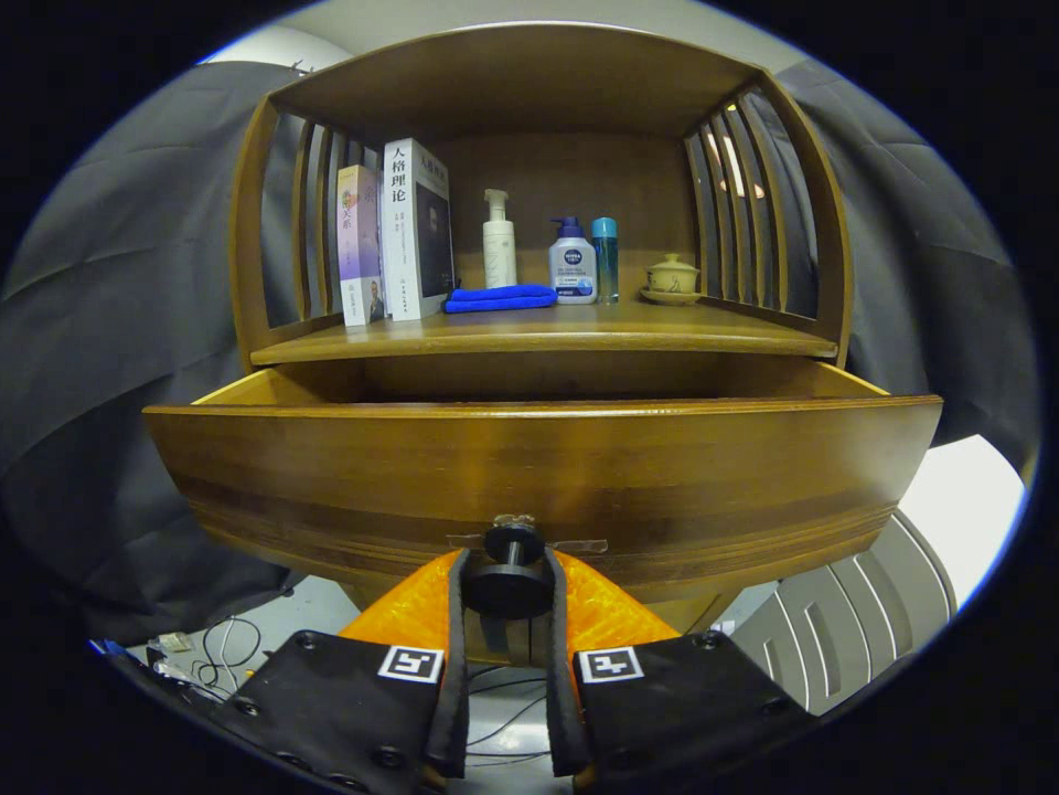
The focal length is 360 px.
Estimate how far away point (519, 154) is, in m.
0.453
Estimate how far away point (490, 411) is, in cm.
13.5
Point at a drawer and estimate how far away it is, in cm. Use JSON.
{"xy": [709, 470], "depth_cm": 13.8}
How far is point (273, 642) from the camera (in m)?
0.658
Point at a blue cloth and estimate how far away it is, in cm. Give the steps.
Location: (523, 296)
Edge pixels: (444, 302), (555, 294)
Span in the image = sqrt((555 - 444)^2 + (302 - 294)^2) = 111 px
Physical span: about 13.4 cm
Depth = focal length * physical span / span in the image = 360 * 13.4 / 111 = 43.5 cm
